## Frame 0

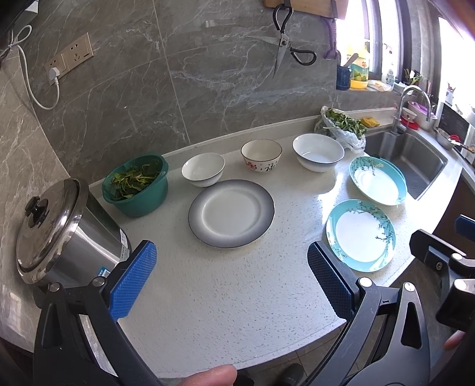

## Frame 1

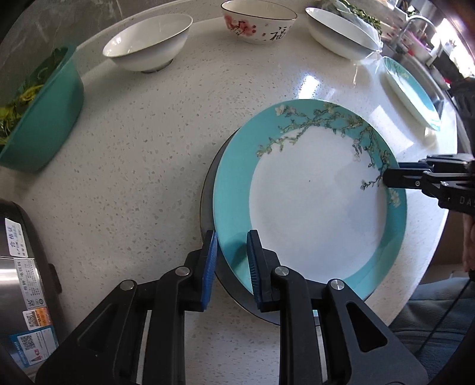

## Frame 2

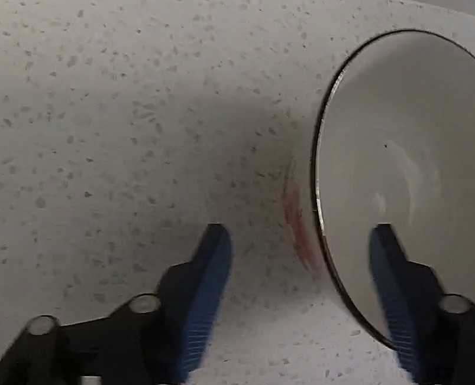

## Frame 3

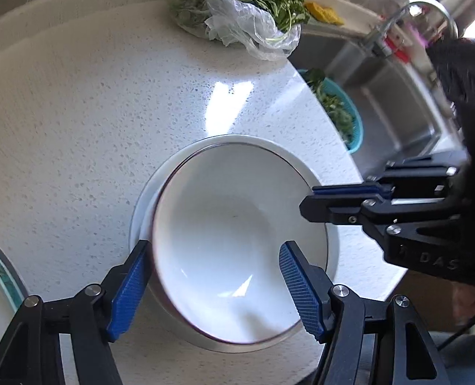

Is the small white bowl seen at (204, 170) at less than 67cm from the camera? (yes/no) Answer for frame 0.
yes
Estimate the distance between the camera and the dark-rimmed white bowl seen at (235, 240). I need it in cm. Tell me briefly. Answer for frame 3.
I'd say 14.6cm.
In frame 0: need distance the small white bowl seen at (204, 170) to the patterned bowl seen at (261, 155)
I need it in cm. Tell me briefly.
Approximately 18.0cm.
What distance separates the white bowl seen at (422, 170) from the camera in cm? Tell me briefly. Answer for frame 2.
It's about 18.2cm away.
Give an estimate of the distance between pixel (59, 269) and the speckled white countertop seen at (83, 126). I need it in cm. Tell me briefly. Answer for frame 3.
About 14.1cm.
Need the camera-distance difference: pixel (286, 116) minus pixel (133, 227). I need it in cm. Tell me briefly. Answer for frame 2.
Looks like 2.6cm.
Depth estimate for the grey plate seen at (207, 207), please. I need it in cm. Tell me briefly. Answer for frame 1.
14.0cm, roughly.
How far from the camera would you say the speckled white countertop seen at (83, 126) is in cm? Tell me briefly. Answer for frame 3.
It's 18.5cm away.
